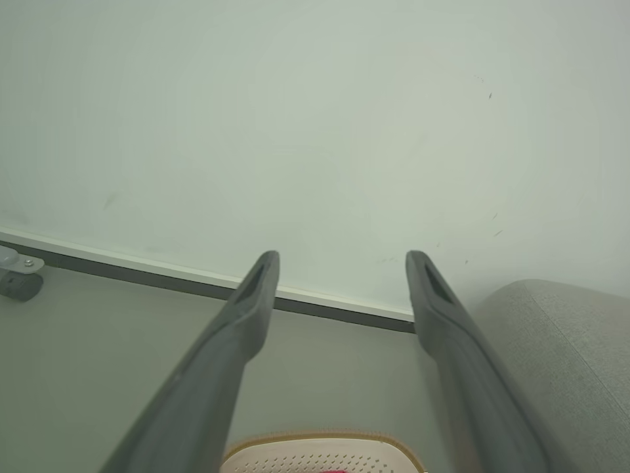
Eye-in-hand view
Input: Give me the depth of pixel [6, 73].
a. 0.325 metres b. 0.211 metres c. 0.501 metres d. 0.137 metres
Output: c
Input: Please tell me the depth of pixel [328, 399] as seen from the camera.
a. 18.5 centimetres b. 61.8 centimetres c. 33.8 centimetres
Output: b
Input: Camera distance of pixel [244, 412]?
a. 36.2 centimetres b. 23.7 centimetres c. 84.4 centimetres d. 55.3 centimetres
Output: d
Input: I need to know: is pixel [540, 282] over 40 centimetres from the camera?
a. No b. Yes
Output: b
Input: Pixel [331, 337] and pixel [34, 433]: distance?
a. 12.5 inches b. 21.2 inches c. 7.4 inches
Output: b
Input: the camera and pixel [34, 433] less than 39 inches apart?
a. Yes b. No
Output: a
